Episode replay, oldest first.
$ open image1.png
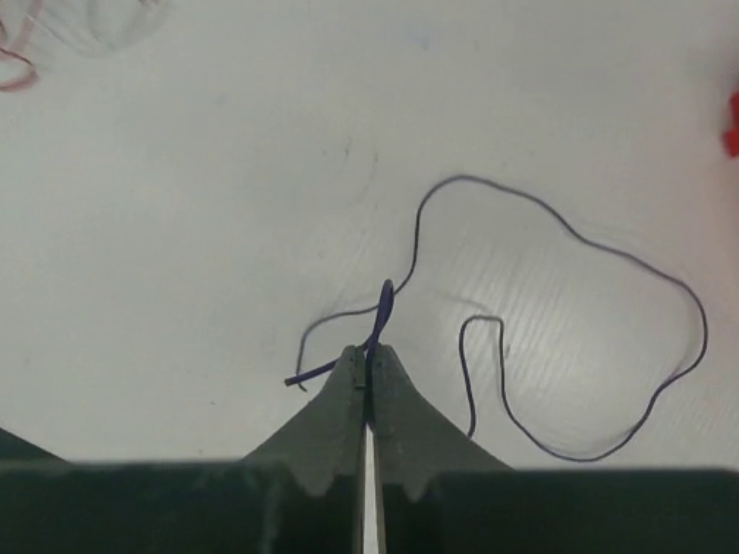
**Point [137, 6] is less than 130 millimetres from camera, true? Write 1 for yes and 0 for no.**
0

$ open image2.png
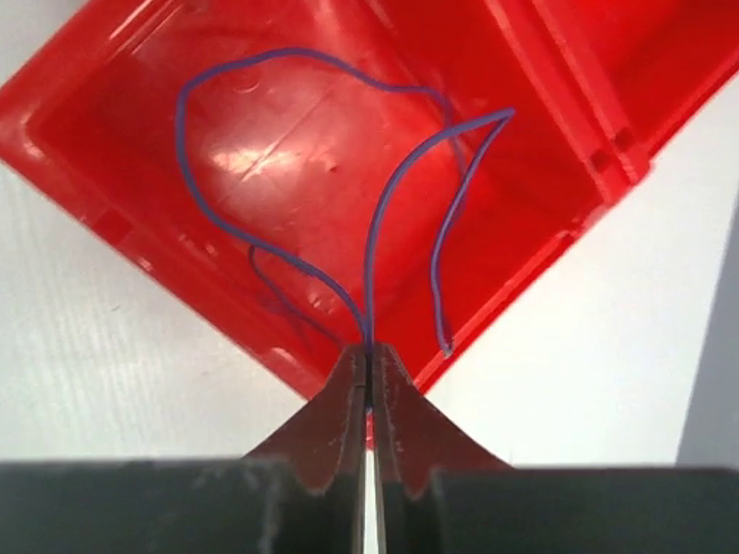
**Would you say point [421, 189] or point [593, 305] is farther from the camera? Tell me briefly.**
Point [593, 305] is the farther one.

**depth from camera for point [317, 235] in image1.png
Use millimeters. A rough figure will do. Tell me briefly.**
It's roughly 318 millimetres from the lens.

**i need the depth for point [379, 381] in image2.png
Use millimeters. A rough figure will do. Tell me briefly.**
The camera is 114 millimetres from point [379, 381] in image2.png.

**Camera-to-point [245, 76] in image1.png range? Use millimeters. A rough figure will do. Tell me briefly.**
It's 320 millimetres away.

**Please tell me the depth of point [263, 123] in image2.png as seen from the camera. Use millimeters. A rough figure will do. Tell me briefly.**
211 millimetres.

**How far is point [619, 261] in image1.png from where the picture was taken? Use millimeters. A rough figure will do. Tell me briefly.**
I'd estimate 306 millimetres.

